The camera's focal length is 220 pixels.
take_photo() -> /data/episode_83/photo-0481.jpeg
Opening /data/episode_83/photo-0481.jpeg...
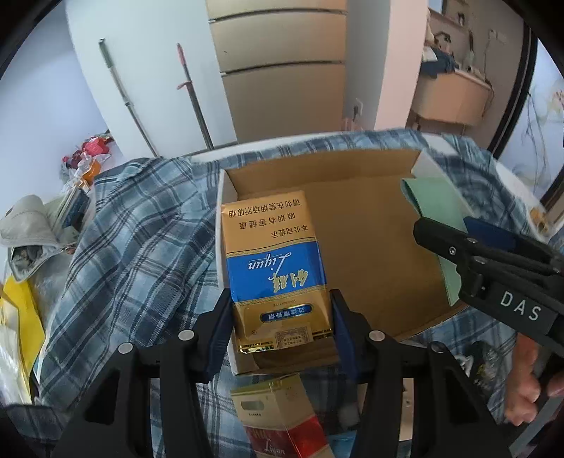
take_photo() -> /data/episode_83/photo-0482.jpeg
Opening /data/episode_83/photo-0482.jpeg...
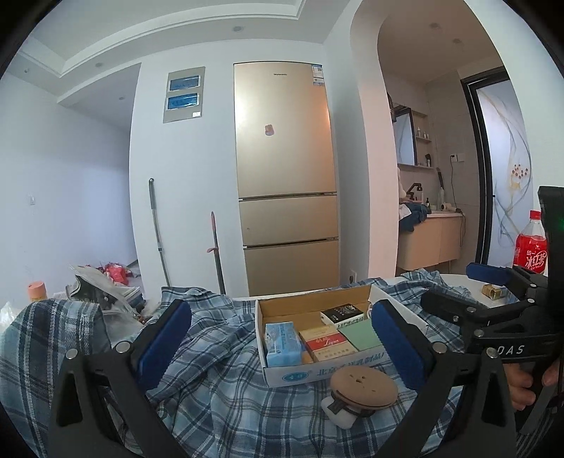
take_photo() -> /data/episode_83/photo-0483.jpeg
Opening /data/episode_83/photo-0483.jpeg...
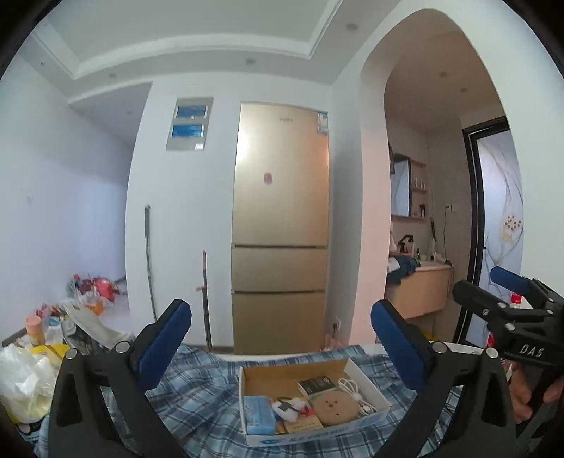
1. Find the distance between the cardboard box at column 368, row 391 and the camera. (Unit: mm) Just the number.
314
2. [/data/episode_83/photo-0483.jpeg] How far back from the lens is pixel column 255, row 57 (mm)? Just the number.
1331
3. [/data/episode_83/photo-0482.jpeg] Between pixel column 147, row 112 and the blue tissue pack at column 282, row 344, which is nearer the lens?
blue tissue pack at column 282, row 344
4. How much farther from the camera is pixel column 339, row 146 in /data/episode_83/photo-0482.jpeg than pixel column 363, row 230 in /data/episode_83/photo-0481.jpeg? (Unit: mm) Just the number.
1365
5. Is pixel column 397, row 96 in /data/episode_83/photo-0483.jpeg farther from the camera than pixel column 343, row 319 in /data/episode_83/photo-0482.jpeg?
Yep.
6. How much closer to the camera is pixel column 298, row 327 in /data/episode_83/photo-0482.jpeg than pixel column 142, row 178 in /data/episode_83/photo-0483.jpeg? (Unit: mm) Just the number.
1065
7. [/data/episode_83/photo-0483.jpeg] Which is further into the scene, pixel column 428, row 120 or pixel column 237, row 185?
pixel column 428, row 120
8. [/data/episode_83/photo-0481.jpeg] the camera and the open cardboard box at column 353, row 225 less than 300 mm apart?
Yep.
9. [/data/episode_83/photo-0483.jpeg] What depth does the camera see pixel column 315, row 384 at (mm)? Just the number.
349
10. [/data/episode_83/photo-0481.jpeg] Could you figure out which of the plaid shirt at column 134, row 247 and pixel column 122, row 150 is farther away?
pixel column 122, row 150
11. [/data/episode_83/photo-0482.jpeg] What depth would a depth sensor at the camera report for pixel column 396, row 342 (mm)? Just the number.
78
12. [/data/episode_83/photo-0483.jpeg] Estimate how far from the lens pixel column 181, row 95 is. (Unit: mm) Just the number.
1431
